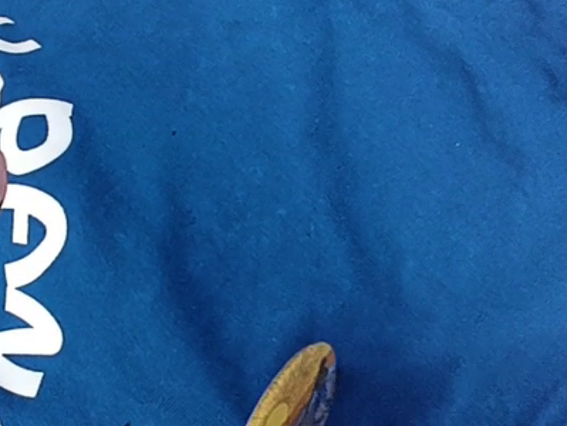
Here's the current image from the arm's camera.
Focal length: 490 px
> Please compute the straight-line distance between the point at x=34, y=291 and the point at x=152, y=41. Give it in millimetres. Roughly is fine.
85mm
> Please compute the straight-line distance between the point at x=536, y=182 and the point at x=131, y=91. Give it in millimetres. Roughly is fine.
120mm
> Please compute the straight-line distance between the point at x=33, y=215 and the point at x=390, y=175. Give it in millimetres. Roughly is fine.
102mm
